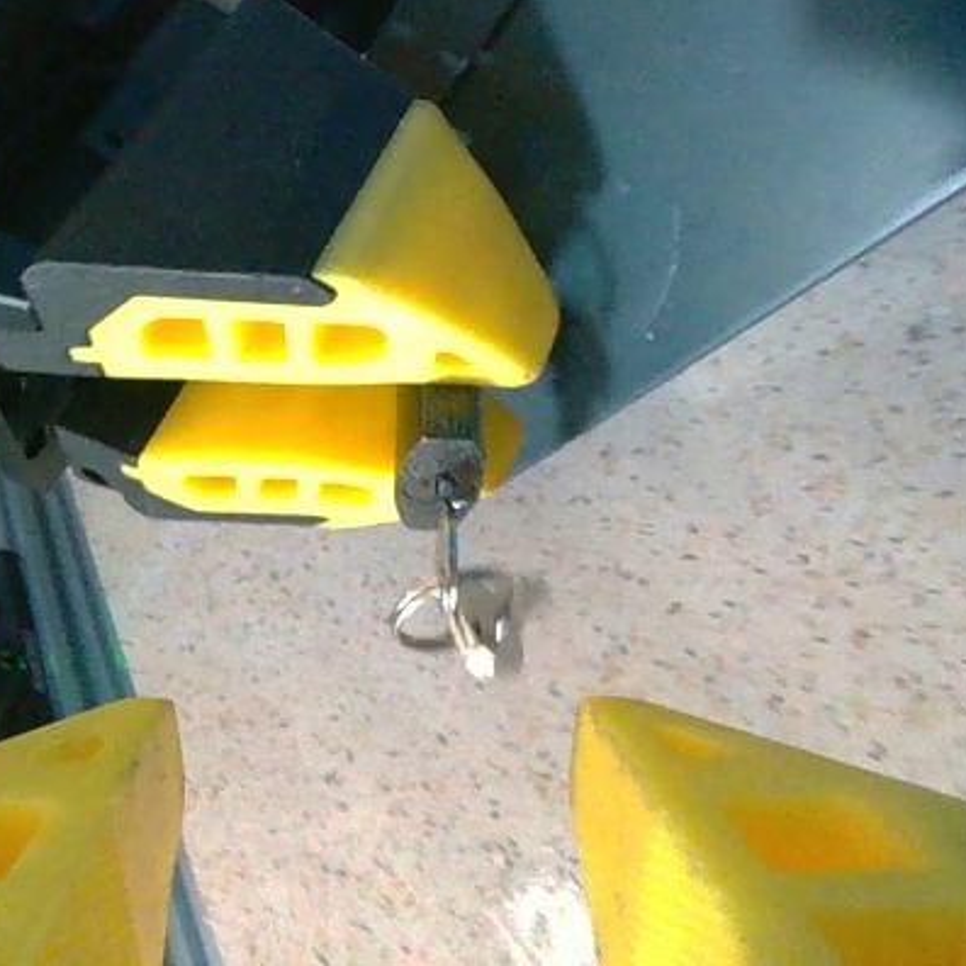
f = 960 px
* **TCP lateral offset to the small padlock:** 1 cm to the right
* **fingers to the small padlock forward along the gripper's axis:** 5 cm
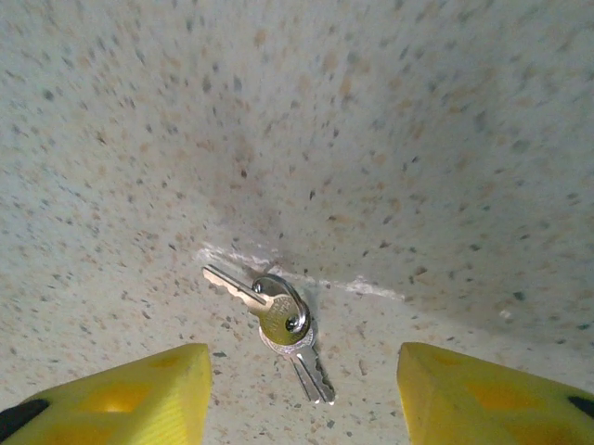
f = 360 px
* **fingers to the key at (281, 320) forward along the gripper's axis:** 2 cm
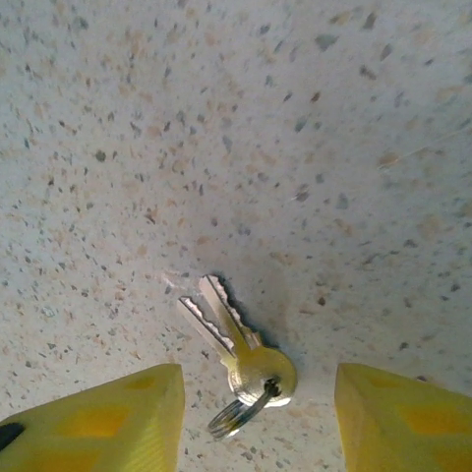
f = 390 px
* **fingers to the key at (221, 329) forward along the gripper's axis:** 2 cm
